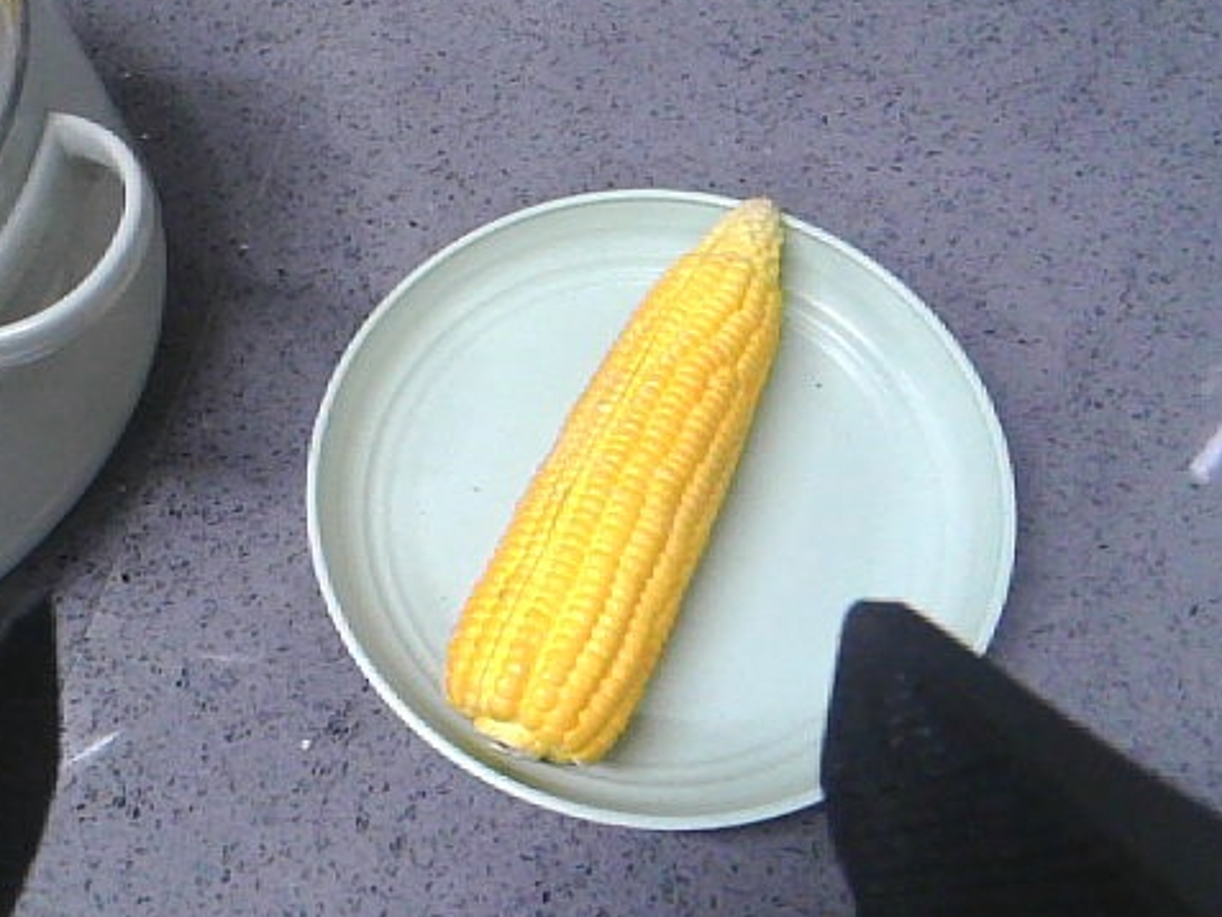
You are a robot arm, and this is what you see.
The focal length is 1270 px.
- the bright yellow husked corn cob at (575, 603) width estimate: 0.046 m.
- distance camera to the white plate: 0.371 m.
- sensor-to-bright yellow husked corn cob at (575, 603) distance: 0.325 m.
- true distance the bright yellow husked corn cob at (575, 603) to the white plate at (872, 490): 0.104 m.
